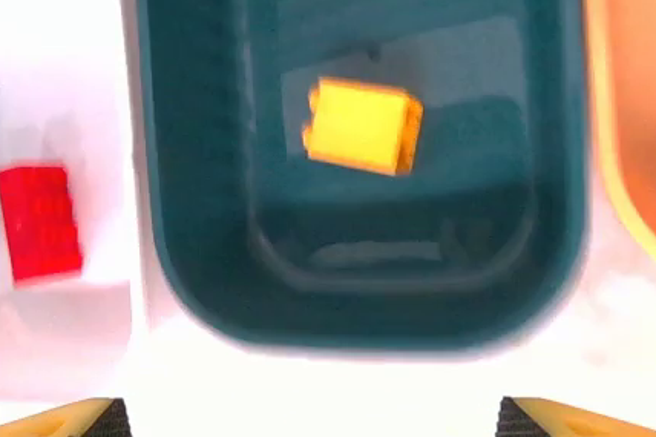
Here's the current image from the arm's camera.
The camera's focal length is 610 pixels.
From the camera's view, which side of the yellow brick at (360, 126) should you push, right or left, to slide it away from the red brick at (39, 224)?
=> left
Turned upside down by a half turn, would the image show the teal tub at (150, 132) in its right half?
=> yes
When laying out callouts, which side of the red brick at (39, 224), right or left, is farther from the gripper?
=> left
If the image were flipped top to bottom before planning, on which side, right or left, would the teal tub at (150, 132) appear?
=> left
